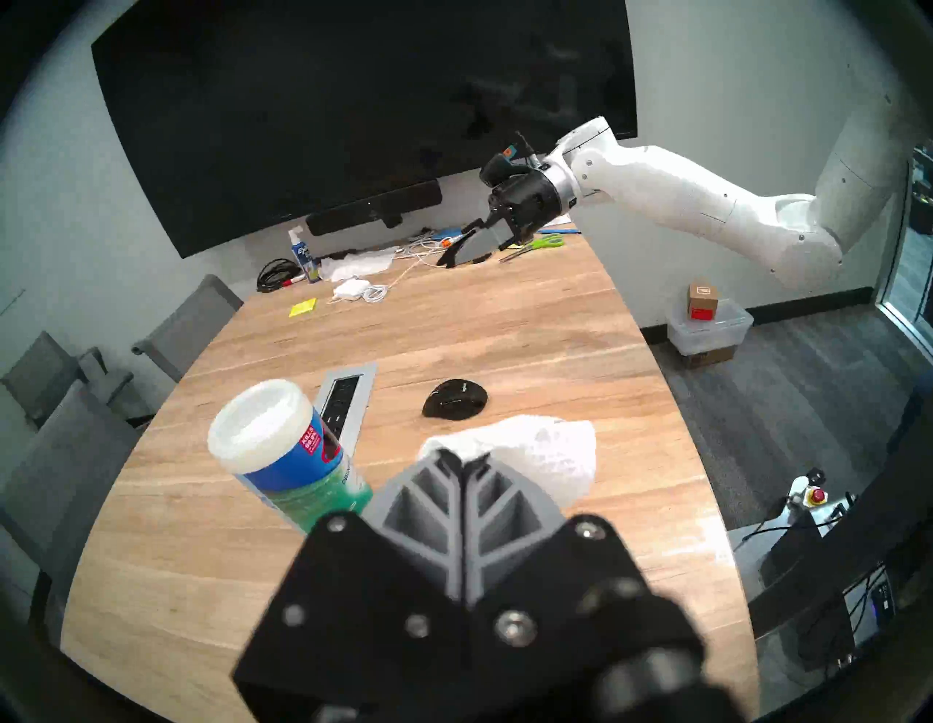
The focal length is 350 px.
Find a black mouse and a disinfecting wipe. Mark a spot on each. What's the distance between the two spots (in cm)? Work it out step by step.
Black mouse: pixel (455, 397), depth: about 54.8 cm
Disinfecting wipe: pixel (267, 438), depth: about 31.2 cm
Offset in the image plane: about 16.8 cm
Depth offset = 54.8 - 31.2 = 23.6 cm
Straight-line distance = sqrt(offset in the image plane^2 + depth offset^2) = sqrt(16.8^2 + 23.6^2) = 29.0 cm
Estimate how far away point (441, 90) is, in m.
0.930
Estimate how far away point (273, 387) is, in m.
0.366
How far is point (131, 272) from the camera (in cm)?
139.0
